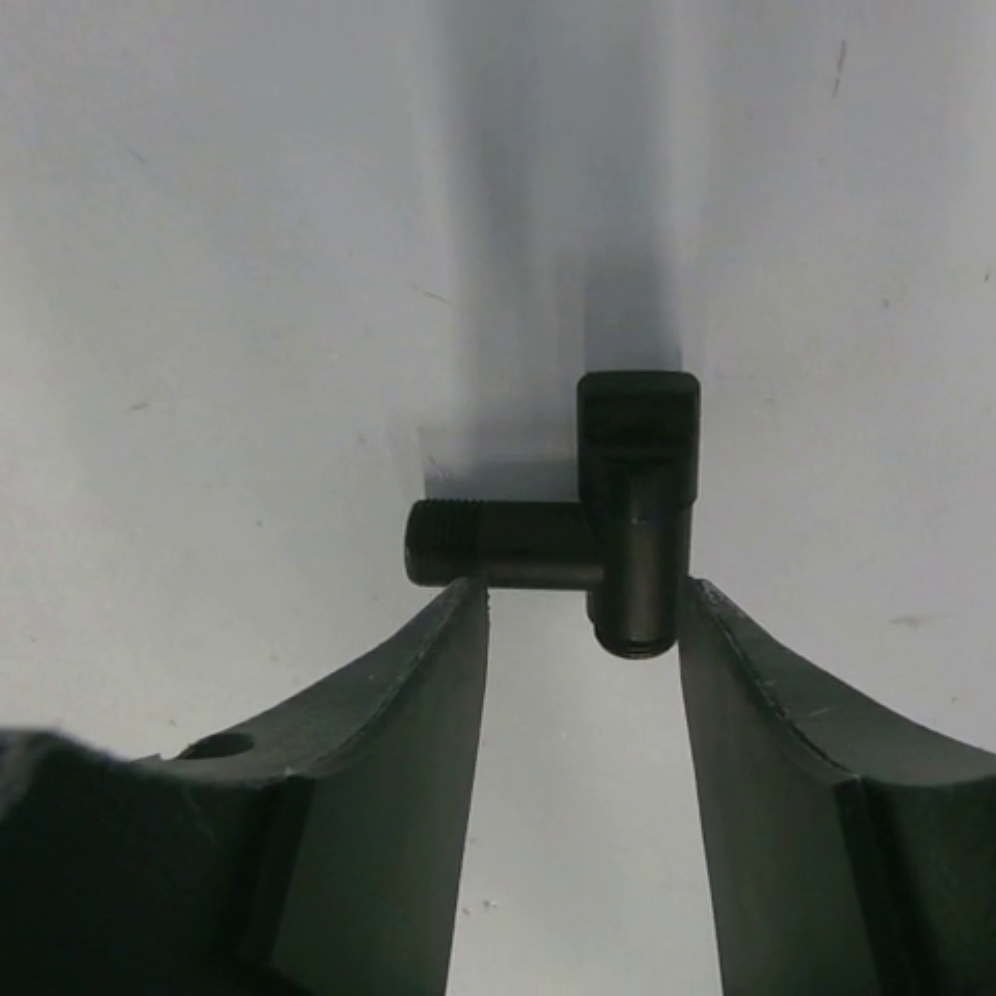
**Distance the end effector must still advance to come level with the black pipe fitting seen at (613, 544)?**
1.9 cm

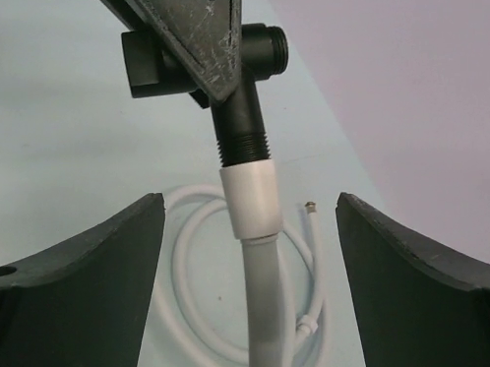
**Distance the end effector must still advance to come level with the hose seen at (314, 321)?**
6.1 cm

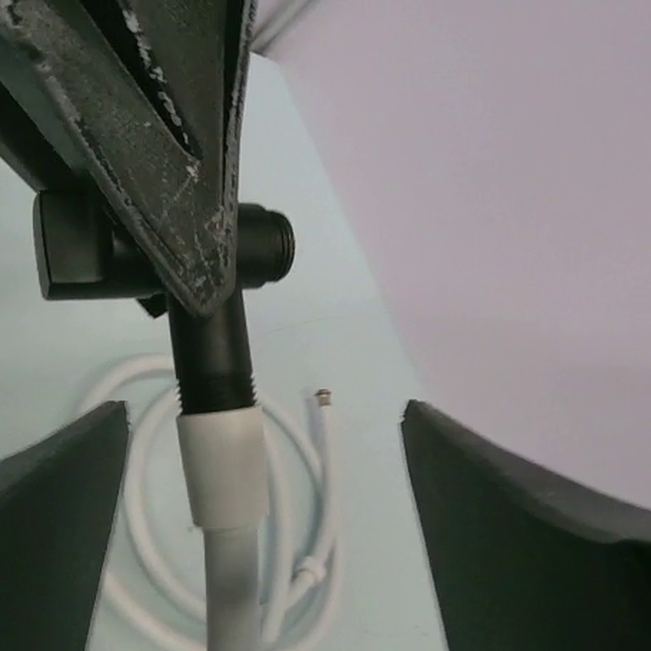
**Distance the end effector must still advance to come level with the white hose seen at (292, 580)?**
6.3 cm

